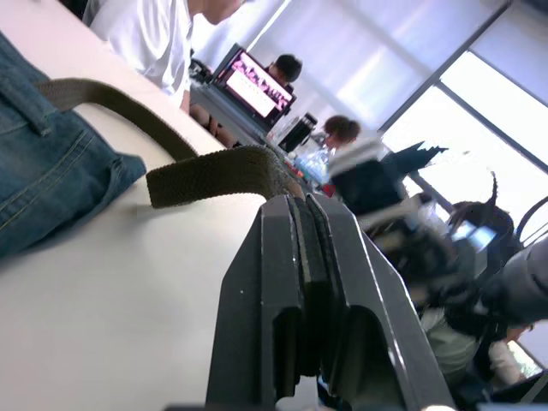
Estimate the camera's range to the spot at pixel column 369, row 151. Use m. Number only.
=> 0.230
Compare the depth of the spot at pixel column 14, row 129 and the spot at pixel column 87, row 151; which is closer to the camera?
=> spot at pixel column 14, row 129
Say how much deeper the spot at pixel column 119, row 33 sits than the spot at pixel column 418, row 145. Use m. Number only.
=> 0.524
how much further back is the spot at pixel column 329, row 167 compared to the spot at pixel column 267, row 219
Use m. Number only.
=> 0.165
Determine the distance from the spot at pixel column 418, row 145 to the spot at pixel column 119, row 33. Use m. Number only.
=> 0.769
